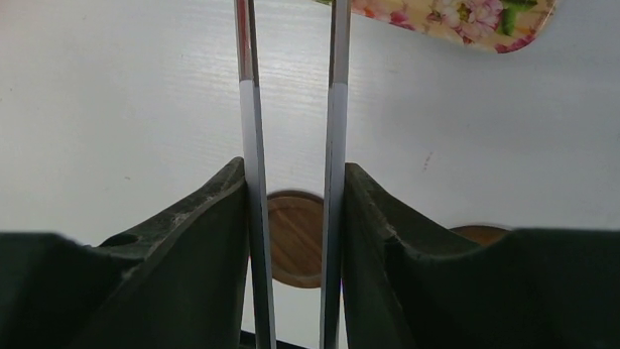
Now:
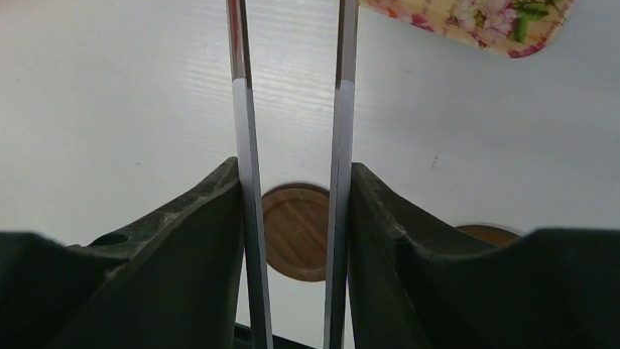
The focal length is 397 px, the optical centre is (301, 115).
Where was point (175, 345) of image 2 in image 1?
on the gripper
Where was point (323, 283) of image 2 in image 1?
[318, 288]
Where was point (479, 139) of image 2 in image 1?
[471, 138]
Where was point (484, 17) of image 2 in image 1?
[468, 10]
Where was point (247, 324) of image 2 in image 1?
[251, 330]
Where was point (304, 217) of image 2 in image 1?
[297, 224]
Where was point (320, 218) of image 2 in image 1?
[312, 225]
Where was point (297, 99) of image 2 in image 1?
[280, 106]
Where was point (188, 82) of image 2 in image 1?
[167, 94]
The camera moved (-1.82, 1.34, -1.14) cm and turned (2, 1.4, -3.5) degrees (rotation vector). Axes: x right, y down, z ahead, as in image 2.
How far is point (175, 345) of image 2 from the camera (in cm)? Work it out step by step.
Match in image 1: it moves with the camera, so can't triangulate
Depth by eye ≈ 6.8 cm
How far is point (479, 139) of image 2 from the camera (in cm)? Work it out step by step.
Match in image 1: (471, 138)
Lens distortion: small
Corrected for the turn = (471, 138) rotated by (-2, -1.4, 3.5) degrees = (458, 162)
Shift in y = 162 − 139 = 23 px
Pixels from centre = 162 − 115 = 47 px
Depth = (focal length × move down − pixels from centre × move ahead) ÷ shift = (397 × 1.34 − 47 × (-1.14)) ÷ 23 = (531.98 − (-53.58)) ÷ 23 = 585.56 ÷ 23 = 25.5 cm
